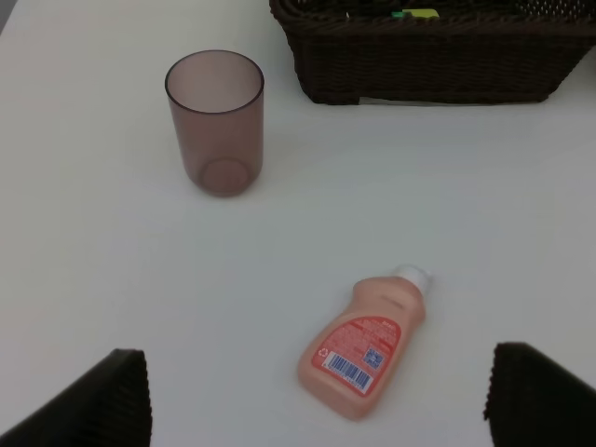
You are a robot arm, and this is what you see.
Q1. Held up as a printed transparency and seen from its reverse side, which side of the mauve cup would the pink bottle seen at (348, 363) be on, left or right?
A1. left

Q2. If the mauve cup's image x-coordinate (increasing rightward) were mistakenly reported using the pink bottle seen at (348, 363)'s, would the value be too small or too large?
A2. too large

